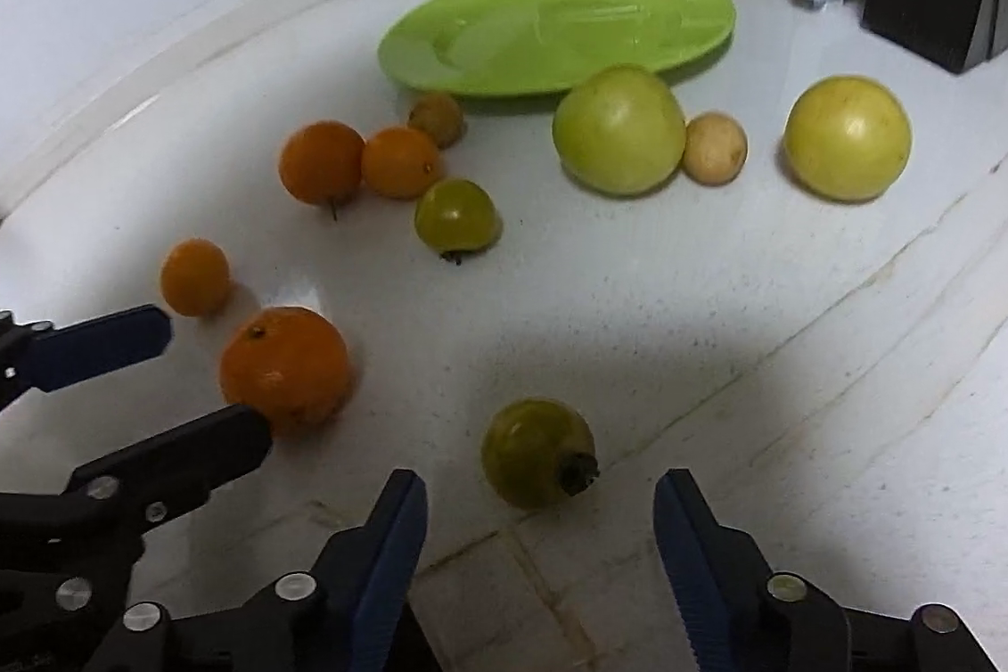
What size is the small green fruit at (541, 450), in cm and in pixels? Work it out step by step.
True span ≈ 2.9 cm
Edges: (484, 475), (590, 430)
Apparent span = √((590 − 484)² + (475 − 430)²) = 115 px
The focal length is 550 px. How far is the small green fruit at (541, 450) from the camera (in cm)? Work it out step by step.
Distance from the camera = focal length × true span / apparent span = 550 × 2.9 / 115 = 13.9 cm
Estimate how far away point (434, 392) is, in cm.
16.9
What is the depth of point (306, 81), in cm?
34.5
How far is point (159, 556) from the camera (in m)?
0.145
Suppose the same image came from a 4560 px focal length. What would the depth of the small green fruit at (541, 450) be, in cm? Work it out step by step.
Distance from the camera = focal length × true span / apparent span = 4560 × 2.9 / 115 = 115.0 cm
